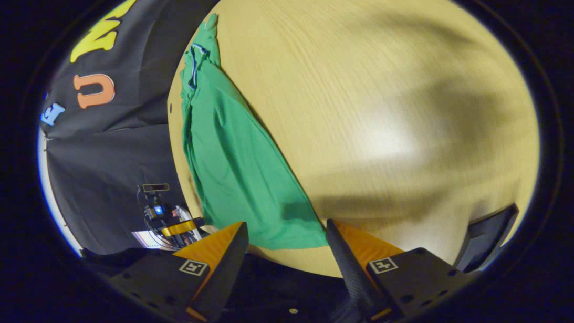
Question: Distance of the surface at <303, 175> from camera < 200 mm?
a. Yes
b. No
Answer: a.

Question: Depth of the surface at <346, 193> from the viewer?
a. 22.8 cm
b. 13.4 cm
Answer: b.

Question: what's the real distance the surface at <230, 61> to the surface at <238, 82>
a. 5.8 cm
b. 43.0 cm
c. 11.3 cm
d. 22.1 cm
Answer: a.

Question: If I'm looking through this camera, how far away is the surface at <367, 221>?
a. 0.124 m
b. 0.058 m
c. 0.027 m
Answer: a.

